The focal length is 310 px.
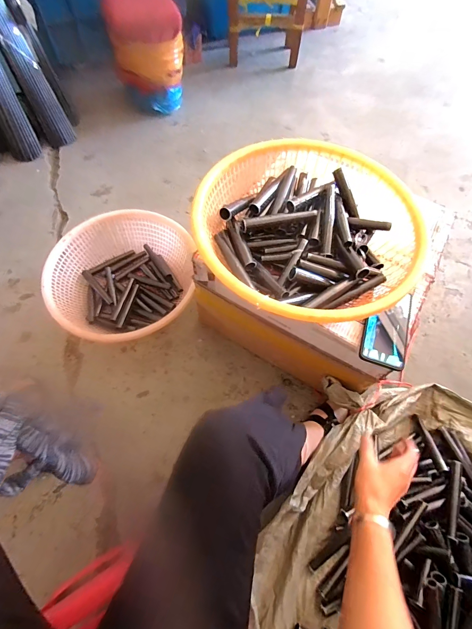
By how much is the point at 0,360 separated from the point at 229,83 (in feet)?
4.764

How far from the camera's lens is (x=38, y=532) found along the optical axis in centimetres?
66.9

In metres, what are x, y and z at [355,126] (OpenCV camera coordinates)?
(0.504, -0.790, 1.311)

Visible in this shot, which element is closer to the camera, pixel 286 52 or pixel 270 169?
pixel 270 169

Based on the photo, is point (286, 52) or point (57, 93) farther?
point (286, 52)

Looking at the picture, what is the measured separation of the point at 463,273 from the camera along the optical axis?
0.978 metres

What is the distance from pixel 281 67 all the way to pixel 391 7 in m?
0.938

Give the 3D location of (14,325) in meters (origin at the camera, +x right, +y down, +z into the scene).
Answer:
(-0.637, 0.033, 0.894)

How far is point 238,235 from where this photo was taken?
596mm

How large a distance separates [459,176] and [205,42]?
4.014 feet

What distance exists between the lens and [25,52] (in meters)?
1.040

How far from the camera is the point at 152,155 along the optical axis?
1267 mm

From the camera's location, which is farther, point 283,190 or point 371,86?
point 371,86

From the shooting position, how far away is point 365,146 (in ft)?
4.065

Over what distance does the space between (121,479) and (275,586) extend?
0.404 metres

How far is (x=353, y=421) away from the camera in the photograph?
2.327 ft

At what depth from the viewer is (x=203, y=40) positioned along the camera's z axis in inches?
54.66

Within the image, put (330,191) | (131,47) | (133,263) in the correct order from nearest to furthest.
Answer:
(330,191) < (133,263) < (131,47)

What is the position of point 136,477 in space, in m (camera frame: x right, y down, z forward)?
(-0.243, 0.399, 0.764)

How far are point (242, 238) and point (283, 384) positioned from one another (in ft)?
1.377

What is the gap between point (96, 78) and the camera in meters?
1.292

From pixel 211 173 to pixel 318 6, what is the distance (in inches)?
66.16

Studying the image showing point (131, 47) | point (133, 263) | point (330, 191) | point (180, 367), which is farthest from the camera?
point (131, 47)
